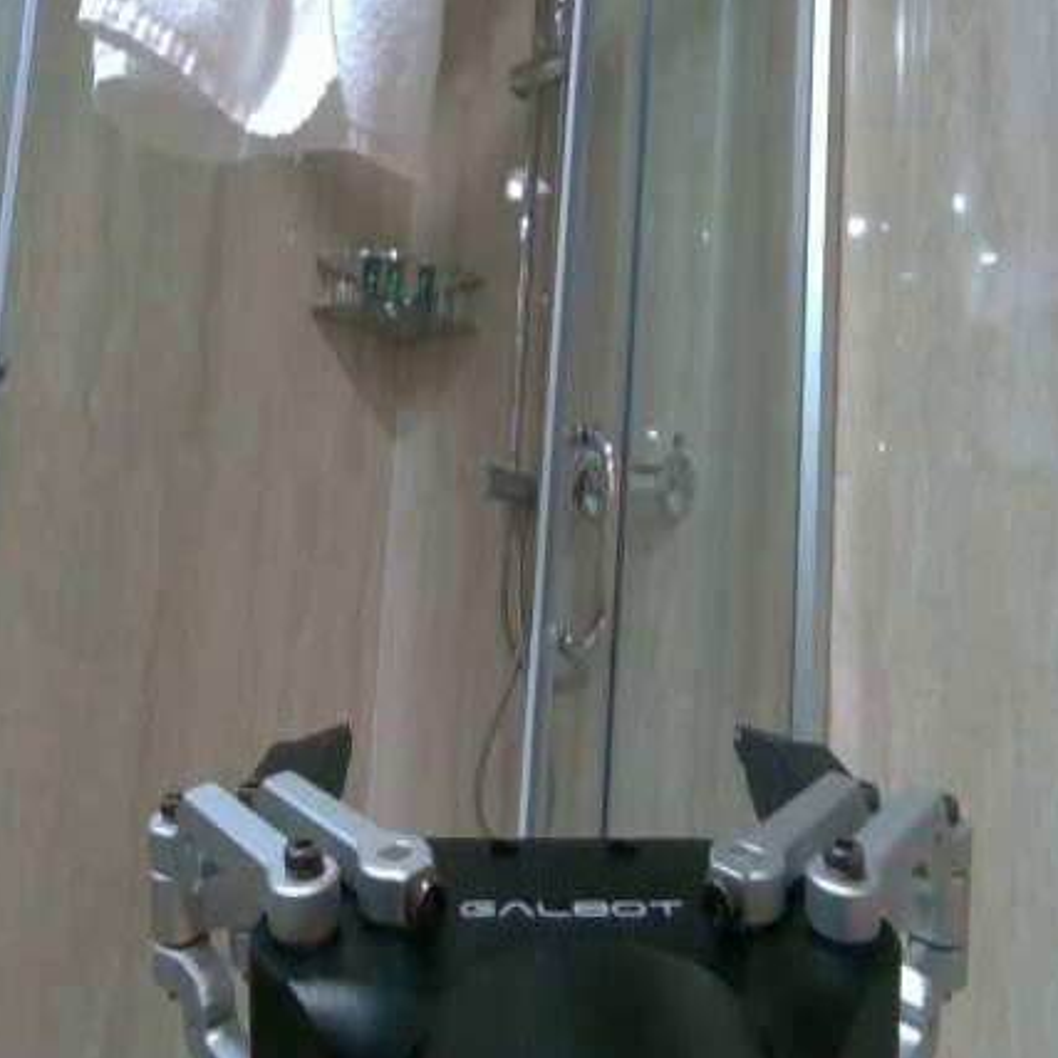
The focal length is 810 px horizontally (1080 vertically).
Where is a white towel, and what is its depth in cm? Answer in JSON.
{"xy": [261, 11], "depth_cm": 53.5}
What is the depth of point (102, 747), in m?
1.21
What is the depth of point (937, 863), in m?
0.15
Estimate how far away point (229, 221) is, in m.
1.38
